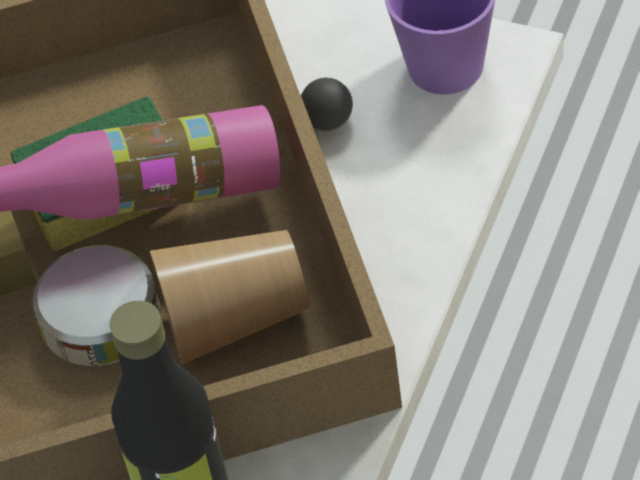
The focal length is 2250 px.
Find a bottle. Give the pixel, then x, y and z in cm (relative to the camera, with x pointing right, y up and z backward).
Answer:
(160,404), at (-9.5, -9.8, -134.2)

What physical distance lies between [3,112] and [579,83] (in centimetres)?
131.9

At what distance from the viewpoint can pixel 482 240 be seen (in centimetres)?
162.2

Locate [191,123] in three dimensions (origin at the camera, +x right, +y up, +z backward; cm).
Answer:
(-9.0, 8.1, -157.0)

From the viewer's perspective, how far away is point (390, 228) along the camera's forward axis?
1.617 m

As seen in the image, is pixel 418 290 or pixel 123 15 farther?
pixel 123 15

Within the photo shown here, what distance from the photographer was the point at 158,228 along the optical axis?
163.3cm

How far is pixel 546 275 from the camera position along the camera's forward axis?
8.929 ft

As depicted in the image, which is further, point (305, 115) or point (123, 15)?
point (123, 15)

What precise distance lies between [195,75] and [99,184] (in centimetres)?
20.4

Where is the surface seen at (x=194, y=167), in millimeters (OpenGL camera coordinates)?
(-87, 50, -1558)

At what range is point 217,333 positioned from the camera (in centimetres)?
151.7

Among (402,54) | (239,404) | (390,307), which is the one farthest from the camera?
(402,54)

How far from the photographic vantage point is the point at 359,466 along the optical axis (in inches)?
59.07

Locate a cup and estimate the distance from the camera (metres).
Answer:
(445, 50), 1.634 metres

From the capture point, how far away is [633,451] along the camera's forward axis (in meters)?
2.563

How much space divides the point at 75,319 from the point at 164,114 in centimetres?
21.7

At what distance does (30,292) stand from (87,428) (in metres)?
0.190

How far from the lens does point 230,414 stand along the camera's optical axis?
1473 mm
